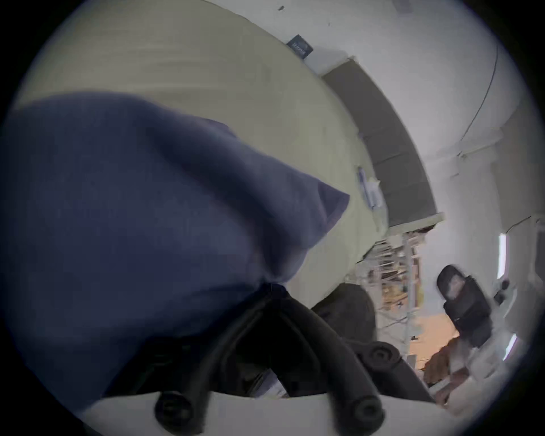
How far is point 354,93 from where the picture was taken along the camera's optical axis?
26.87 inches

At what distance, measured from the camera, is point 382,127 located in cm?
61.9

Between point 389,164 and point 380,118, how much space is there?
0.261 m

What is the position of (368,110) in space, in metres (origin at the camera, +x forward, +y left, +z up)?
(0.650, -0.525, 0.595)

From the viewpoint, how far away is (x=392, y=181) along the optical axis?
0.627m

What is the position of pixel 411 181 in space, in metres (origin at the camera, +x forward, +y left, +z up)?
(0.564, -0.655, 0.178)

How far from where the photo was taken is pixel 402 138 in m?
0.559

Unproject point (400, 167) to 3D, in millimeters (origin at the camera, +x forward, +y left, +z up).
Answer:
(593, -621, 250)

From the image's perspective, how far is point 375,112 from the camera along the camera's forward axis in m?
0.627

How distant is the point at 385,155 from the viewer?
0.637 m

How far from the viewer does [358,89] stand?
66.2cm

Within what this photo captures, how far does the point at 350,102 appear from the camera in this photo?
0.711m

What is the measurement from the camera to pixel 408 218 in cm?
58.5

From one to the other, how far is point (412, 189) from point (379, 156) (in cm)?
23.6
